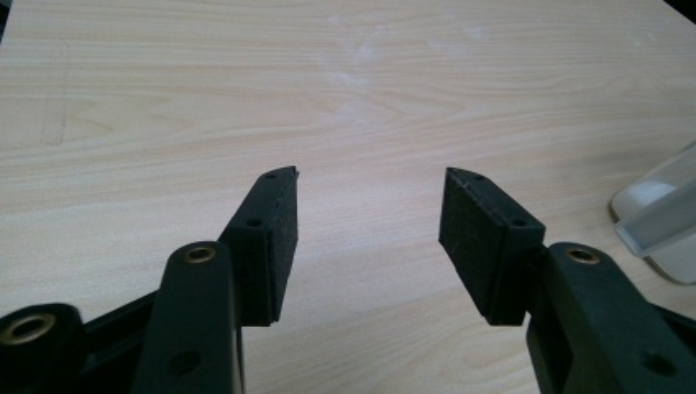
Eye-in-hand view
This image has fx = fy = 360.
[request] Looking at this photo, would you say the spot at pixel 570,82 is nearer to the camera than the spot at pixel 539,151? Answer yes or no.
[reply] no
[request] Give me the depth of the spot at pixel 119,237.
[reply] 166 mm
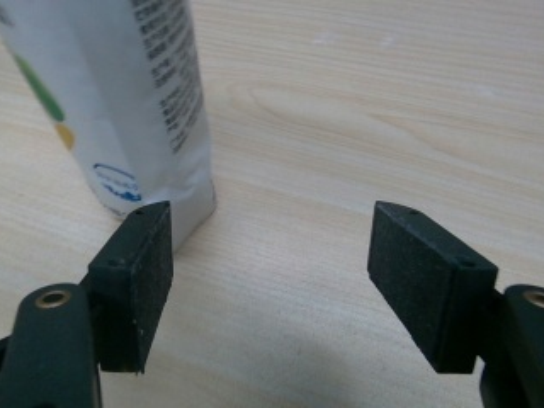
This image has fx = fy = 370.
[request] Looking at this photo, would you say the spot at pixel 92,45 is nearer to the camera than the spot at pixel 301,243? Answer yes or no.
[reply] yes
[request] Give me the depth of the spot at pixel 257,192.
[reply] 168 mm
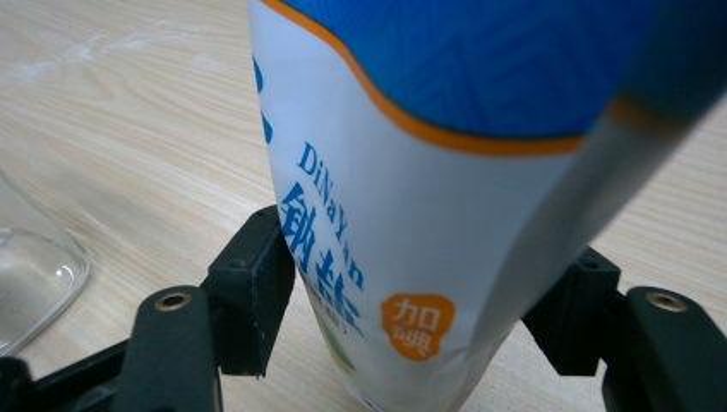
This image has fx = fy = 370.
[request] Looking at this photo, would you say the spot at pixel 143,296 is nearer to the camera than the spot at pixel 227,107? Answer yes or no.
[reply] yes
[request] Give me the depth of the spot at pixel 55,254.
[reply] 190 mm
